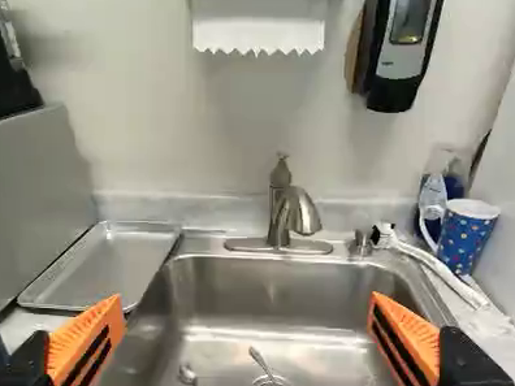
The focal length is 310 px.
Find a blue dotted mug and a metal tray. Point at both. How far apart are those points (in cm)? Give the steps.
Blue dotted mug: pixel (470, 218), depth ≈ 58.4 cm
Metal tray: pixel (117, 257), depth ≈ 71.2 cm
Difference across the image ≈ 72.3 cm
Depth difference = 71.2 - 58.4 = 12.8 cm
Straight-line distance = √(difference across the image² + depth difference²) = √(72.3² + 12.8²) = 73.4 cm
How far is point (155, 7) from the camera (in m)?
0.62
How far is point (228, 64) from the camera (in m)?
0.66
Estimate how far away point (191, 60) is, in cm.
66.6
